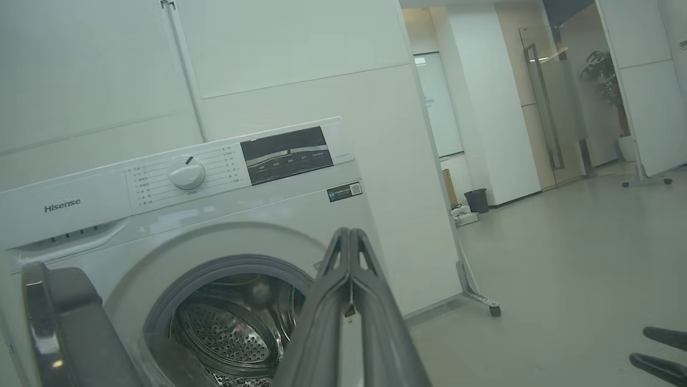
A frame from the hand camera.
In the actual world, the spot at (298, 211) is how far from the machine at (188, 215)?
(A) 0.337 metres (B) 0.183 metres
B
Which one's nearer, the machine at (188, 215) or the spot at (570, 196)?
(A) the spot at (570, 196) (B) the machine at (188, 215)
B
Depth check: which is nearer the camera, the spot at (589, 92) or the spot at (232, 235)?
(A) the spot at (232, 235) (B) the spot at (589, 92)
A
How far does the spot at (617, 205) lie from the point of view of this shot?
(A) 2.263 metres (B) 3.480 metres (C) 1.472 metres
A
